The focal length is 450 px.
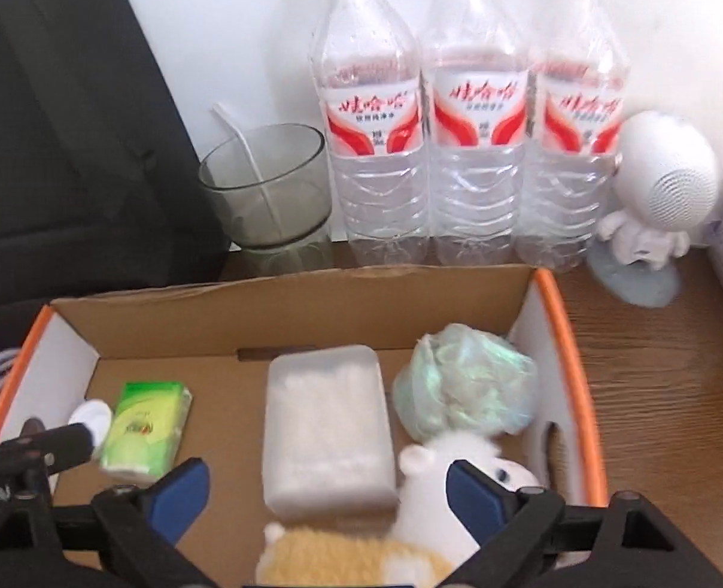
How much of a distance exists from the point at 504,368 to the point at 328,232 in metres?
0.168

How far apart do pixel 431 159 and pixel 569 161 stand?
3.47 inches

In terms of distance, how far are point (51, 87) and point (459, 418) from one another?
26.7cm

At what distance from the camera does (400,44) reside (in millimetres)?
224

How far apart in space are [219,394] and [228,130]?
0.195 metres

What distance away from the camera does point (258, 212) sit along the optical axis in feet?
0.886

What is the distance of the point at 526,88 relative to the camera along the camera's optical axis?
0.228 m

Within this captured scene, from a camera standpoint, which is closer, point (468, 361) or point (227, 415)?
point (468, 361)

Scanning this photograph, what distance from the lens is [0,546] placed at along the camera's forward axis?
0.172 feet

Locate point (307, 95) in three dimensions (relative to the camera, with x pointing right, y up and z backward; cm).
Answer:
(-3.5, 14.1, -29.0)

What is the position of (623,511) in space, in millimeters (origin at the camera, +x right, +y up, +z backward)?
(56, -42, -72)

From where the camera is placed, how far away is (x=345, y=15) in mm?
215

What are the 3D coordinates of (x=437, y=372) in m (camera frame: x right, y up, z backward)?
(0.039, -0.039, -0.220)

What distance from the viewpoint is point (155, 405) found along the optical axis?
25.7 cm

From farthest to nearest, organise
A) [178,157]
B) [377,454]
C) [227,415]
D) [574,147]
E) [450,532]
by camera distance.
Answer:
[178,157], [227,415], [574,147], [377,454], [450,532]

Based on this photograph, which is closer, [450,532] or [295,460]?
[450,532]

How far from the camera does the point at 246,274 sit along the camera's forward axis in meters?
0.360

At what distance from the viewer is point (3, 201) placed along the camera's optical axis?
215mm

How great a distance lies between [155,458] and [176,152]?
213mm

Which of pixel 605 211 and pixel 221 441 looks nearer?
pixel 221 441

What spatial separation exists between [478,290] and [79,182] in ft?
0.758

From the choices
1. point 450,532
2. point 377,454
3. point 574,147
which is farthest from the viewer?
point 574,147

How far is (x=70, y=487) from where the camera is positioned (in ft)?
0.795
